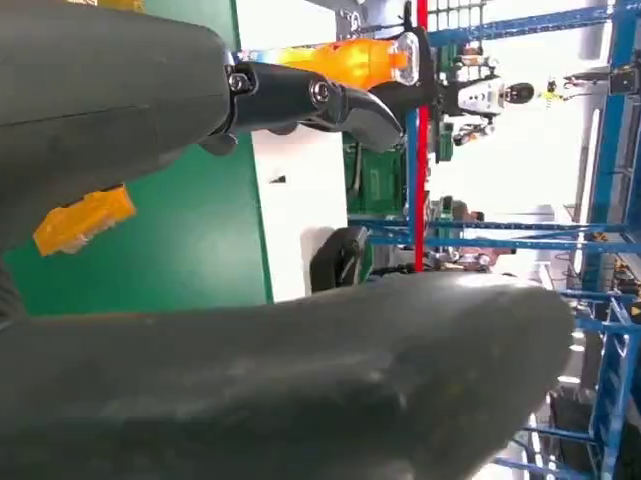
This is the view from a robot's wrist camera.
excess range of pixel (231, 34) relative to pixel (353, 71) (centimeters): 12.3
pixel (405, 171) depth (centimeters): 272.2
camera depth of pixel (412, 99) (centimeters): 169.6
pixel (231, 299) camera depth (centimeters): 70.6
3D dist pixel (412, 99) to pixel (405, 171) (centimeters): 104.7
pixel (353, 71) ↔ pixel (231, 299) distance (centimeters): 39.9
